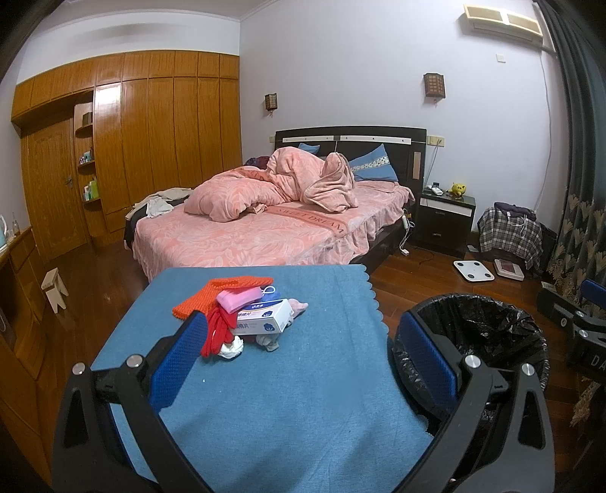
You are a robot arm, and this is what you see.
1. Who is nearer to the camera, pixel (289, 108) or pixel (278, 296)?
A) pixel (289, 108)
B) pixel (278, 296)
B) pixel (278, 296)
2. From the camera, how far is pixel (189, 123)?
A) 9 ft
B) 5 ft
A) 9 ft
3. How far away from the viewer does pixel (217, 137) sit?
A) 17 ft
B) 30 ft
C) 10 ft
D) 51 ft
C) 10 ft
4. Now find how far pixel (336, 310) is from pixel (289, 108).
A) 3 ft
B) 5 ft
C) 7 ft
D) 10 ft
D) 10 ft
5. distance camera pixel (448, 185)
A) 3 ft
B) 11 ft
C) 6 ft
D) 2 ft
C) 6 ft
6. What distance separates pixel (125, 158) from the camera?
A) 12 ft
B) 7 ft
B) 7 ft
